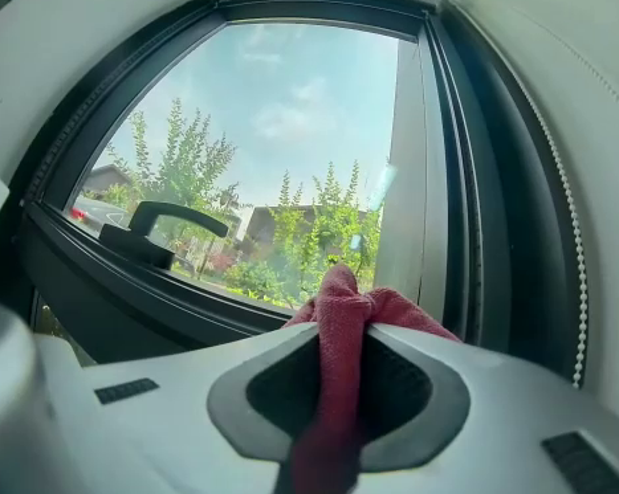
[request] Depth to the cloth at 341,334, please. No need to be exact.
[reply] 9 cm.
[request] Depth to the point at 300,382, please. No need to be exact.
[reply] 8 cm.
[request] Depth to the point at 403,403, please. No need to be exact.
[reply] 6 cm.
